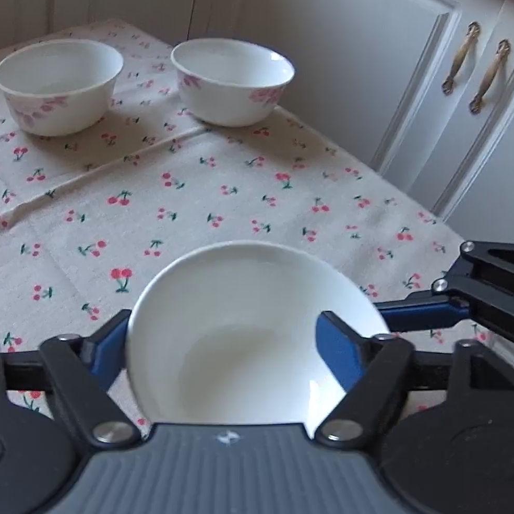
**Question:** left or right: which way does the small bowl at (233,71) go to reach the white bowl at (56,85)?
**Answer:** Left.

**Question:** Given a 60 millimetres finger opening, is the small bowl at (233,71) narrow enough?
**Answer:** No.

